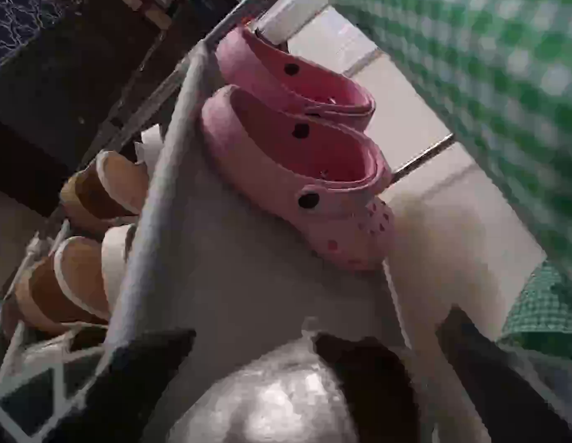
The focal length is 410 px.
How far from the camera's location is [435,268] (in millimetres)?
420

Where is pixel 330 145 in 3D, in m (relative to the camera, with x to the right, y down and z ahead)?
(0.041, -0.073, 0.378)

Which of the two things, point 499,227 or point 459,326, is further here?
point 499,227

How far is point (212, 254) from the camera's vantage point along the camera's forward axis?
9.14 inches

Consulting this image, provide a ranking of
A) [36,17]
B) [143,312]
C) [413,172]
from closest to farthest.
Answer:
1. [143,312]
2. [413,172]
3. [36,17]

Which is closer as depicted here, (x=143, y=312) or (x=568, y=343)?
(x=143, y=312)

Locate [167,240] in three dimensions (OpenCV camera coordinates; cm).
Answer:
(-5.9, 0.9, 20.4)

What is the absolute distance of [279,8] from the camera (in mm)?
1538

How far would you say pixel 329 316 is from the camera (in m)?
0.306

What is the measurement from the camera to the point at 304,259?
0.334 metres

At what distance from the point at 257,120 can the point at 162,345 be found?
0.267 m

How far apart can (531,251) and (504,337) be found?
123 millimetres

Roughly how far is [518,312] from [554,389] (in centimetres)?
24.6

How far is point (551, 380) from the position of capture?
7.2 centimetres

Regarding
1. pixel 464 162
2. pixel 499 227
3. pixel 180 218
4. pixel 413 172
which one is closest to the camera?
pixel 180 218

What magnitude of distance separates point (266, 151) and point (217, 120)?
0.267 feet

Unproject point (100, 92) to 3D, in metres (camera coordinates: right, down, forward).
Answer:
(-0.515, -0.358, 1.109)

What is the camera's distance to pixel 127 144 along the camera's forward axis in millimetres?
439

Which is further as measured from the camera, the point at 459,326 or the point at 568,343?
the point at 568,343

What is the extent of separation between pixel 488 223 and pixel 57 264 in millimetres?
394

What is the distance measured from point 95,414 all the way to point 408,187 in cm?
48.8

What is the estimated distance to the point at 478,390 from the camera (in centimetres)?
8.7

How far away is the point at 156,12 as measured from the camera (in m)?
1.772
